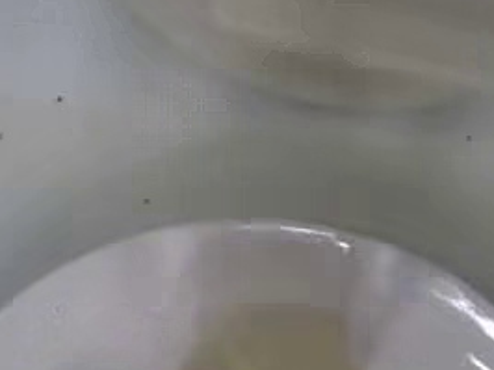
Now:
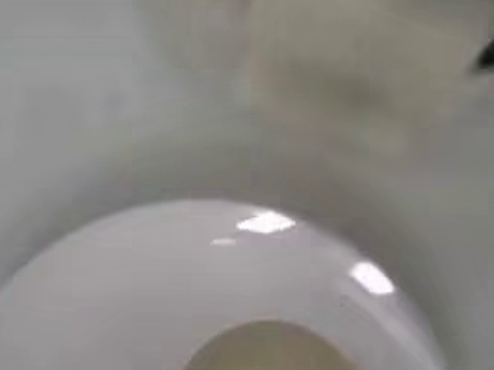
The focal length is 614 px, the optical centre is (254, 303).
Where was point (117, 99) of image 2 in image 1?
[63, 94]
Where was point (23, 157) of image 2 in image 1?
out of view
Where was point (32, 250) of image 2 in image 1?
out of view
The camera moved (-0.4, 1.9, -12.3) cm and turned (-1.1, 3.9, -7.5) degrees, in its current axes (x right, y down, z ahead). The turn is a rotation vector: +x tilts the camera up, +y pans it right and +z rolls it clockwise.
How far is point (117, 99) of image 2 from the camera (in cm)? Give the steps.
Same point in image 1: (63, 94)
Lens distortion: small
Corrected for the turn = (63, 94) rotated by (1.1, -3.9, 7.5) degrees = (46, 49)
Parallax in x = 46 - 117 = -71 px
Pixels from centre = 46 - 254 = -208 px
Depth = (focal length * move right - pixels from centre * move ahead) / parallax = (614 * (-0.4) - (-208) * (-12.3)) / (-71) = (-245.6 - 2558.4) / (-71) = -2804 / (-71) = 39.5 cm
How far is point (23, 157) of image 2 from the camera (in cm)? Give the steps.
Same point in image 1: out of view, so can't triangulate
Depth ≈ 37.8 cm
